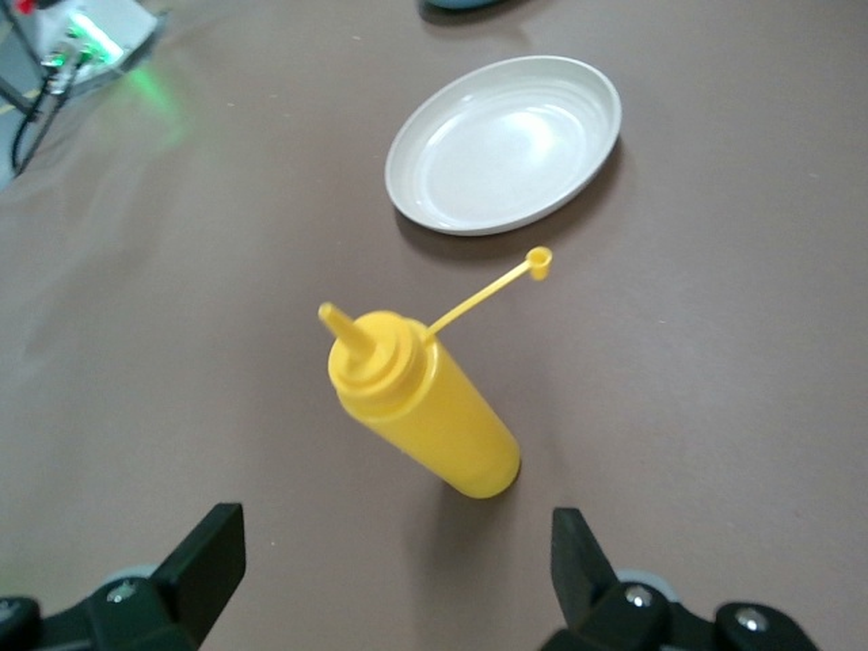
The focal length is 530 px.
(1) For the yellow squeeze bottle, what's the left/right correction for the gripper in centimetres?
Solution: It's 0.3cm left.
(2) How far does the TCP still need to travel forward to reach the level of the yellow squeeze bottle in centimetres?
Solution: The yellow squeeze bottle is 3.7cm ahead.
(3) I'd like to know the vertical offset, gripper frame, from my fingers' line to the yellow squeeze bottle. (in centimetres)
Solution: Moving 3.5cm up aligns it.
